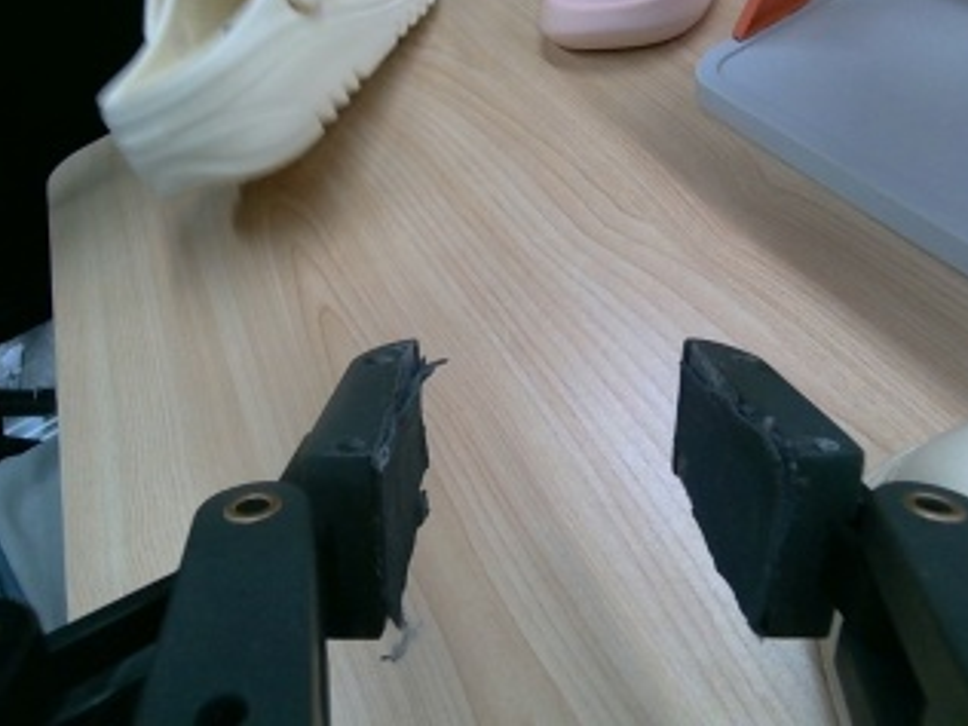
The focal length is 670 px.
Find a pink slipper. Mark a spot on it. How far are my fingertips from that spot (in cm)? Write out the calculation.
Where the fingertips would meet: pixel (550, 396), depth ≈ 11.2 cm
Pink slipper: pixel (595, 26), depth ≈ 32.2 cm
Forward = object depth - fingertip depth = 32.2 - 11.2 = 21.0 cm
Right of the fingertips ≈ 3.9 cm
Down from the fingertips ≈ -16.8 cm
Distance = √(forward² + right² + down²) = √(21.0² + 3.9² + (-16.8)²) = 27.2 cm
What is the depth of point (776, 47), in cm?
29.5
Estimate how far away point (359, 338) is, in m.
0.27
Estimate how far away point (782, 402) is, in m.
0.08
